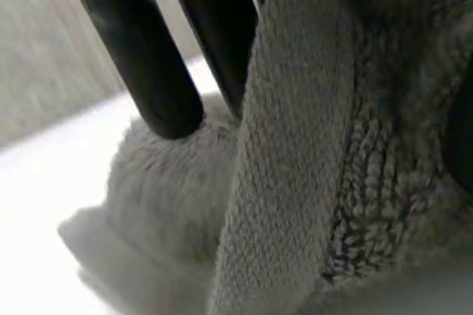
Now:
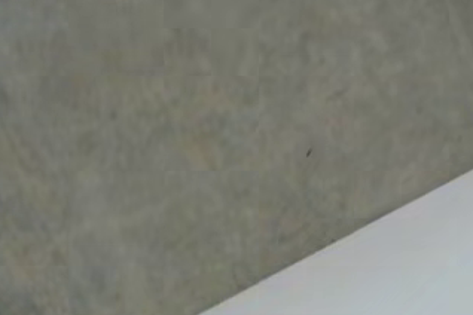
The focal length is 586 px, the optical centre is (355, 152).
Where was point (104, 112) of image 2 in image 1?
out of view
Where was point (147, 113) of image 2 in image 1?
out of view
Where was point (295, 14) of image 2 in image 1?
out of view
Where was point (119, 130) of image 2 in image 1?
out of view
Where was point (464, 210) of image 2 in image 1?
[16, 168]
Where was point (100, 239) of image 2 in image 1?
out of view
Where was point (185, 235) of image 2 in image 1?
out of view
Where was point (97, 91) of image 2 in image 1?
out of view
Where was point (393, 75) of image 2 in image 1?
out of view
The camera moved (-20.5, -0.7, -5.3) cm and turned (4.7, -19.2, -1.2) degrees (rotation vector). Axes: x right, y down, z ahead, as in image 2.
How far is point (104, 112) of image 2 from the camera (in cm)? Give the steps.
In image 1: out of view, so can't triangulate
Depth by eye ~ 56.8 cm
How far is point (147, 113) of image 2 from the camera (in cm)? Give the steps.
In image 1: out of view, so can't triangulate
Depth by eye ~ 57.7 cm
